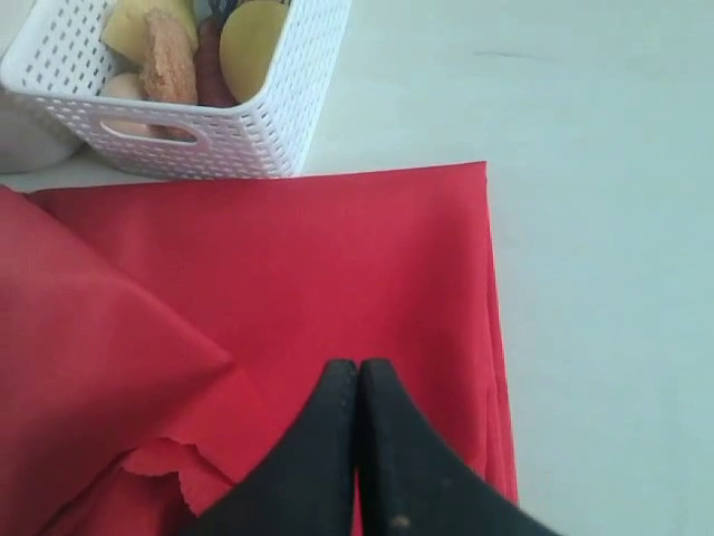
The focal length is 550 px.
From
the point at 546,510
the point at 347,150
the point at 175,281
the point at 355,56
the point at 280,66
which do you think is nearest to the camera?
the point at 546,510

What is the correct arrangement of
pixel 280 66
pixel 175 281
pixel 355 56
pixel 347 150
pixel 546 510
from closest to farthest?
pixel 546 510 < pixel 280 66 < pixel 175 281 < pixel 347 150 < pixel 355 56

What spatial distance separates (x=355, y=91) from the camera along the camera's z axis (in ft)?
1.175

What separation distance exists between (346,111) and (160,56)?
0.114 meters

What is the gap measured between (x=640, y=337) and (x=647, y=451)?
2.07 inches

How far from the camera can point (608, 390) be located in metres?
0.261

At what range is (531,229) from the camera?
0.986ft

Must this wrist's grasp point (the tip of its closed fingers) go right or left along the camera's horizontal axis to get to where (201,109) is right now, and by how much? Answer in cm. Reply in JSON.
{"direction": "left", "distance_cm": 7.3}

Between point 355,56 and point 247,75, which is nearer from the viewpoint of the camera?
point 247,75

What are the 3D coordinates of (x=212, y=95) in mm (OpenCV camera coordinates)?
(-86, -91, 335)

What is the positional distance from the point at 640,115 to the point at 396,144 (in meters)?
0.141

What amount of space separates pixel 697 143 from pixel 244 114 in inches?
9.67

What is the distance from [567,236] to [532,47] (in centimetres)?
13.1

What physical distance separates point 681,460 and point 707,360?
4.9 centimetres

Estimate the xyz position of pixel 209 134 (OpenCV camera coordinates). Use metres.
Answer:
(-0.074, -0.056, 0.278)

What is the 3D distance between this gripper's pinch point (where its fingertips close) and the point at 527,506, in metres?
0.167

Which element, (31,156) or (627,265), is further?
(31,156)

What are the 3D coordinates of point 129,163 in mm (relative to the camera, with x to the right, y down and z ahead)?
(-139, -51, 343)

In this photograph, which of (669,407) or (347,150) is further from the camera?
(347,150)

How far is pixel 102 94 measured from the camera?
0.340 m

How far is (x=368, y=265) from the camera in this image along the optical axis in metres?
0.294

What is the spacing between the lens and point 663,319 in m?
0.272

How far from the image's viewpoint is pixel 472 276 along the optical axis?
0.283 meters

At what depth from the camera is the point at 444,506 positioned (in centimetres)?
6.6

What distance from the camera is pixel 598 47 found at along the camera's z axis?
0.342m

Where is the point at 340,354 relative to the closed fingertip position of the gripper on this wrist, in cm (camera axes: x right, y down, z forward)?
(-0.9, 2.1, 15.9)

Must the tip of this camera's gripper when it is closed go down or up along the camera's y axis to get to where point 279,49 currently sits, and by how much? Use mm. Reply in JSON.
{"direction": "up", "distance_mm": 128}
